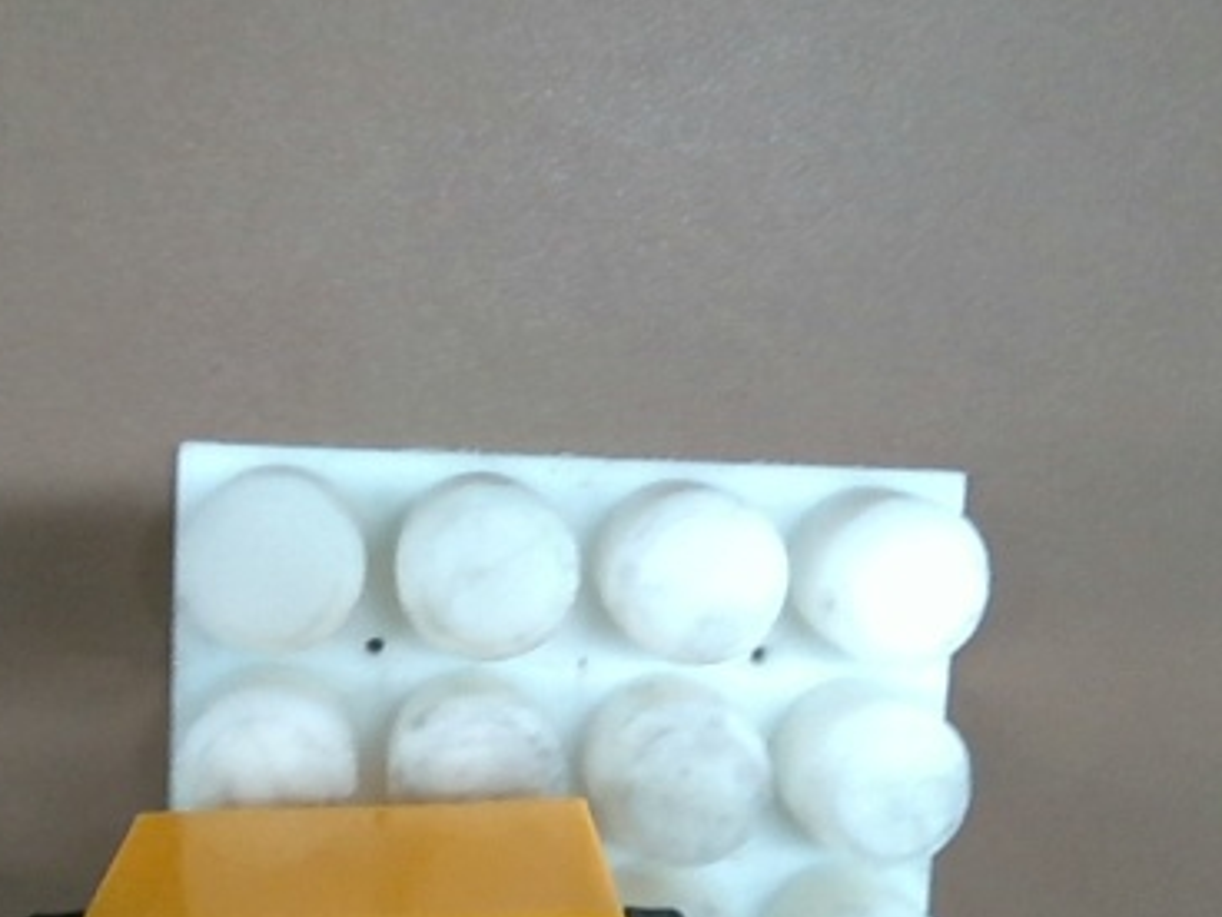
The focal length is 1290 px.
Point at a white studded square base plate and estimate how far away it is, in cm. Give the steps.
Pixel: (695, 583)
Edges: (172, 766), (965, 804)
Size in pixels = √((965 − 172)² + (804 − 766)²) = 794 px
True size ≈ 12.0 cm
Distance = focal length × true size ÷ size in pixels = 1290 × 12.0 ÷ 794 = 19.5 cm
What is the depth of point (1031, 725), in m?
0.221
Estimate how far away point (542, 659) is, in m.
0.201
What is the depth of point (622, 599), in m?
0.192
